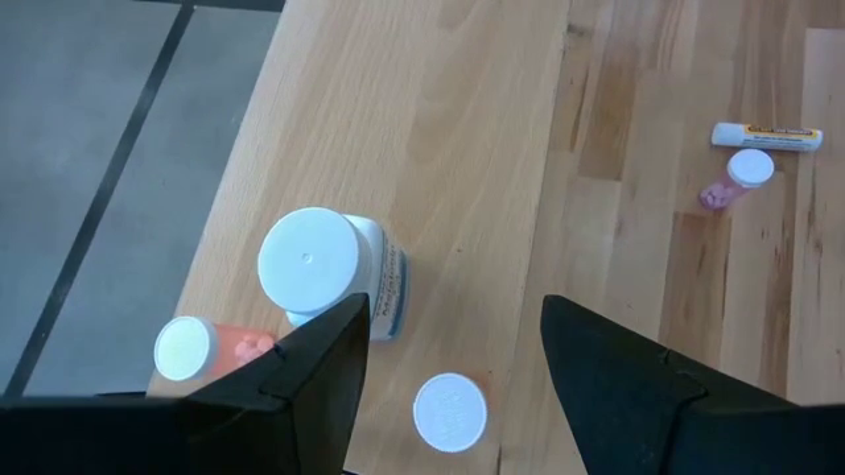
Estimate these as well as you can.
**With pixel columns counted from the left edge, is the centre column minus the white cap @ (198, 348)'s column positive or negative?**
Positive.

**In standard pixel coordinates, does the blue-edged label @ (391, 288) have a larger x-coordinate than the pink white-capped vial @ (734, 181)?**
No.

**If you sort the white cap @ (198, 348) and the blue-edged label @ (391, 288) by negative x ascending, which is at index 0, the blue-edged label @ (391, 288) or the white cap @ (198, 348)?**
The blue-edged label.

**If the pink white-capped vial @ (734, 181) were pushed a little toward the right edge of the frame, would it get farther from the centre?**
Yes.

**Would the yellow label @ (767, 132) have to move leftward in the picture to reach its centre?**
Yes.

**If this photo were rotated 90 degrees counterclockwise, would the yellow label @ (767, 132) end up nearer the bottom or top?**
Top.

